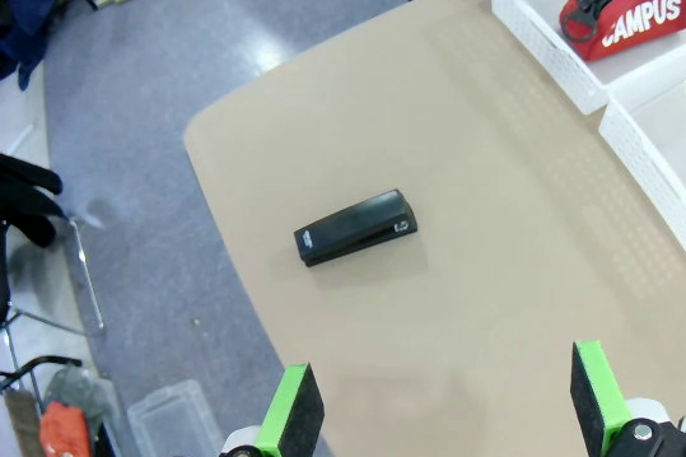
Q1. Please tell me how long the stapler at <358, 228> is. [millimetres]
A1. Best guess, 115 mm.

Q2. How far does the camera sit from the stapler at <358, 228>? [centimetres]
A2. Roughly 43.0 cm.

